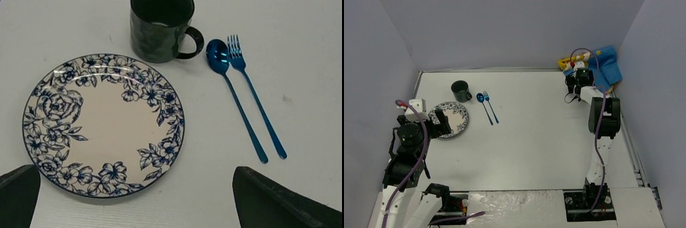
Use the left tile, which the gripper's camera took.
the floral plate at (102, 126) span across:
215 mm
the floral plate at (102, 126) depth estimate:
455 mm
